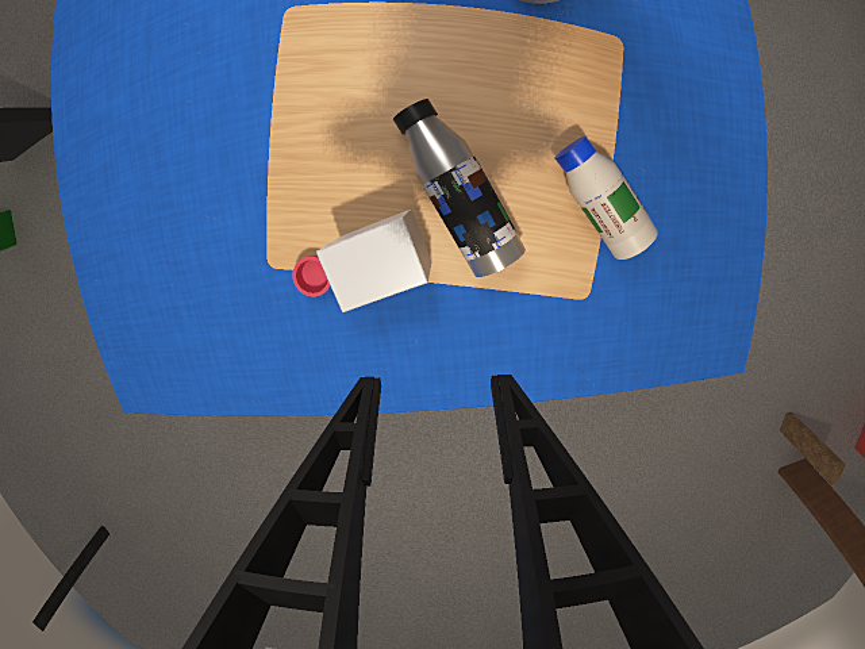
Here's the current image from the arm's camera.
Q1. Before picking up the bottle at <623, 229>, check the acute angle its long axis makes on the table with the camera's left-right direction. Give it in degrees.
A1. 49°

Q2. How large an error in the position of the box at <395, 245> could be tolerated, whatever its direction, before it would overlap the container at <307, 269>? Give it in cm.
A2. 1.4 cm

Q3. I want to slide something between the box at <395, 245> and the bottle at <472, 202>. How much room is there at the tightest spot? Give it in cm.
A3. 1.8 cm

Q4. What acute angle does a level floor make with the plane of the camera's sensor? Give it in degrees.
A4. 21°

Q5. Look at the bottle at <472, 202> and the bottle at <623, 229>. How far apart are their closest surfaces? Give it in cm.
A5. 5.2 cm

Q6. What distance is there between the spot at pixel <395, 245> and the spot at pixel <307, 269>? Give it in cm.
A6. 10.8 cm

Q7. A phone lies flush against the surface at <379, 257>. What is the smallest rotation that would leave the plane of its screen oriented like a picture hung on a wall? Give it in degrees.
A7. 90°

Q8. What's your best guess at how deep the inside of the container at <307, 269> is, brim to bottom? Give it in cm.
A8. 1.1 cm

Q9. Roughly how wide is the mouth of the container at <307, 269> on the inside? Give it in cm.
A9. 2.8 cm

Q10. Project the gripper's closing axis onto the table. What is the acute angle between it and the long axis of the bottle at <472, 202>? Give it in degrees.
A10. 61°

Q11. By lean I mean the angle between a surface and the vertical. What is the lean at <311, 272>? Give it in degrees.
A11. 89°

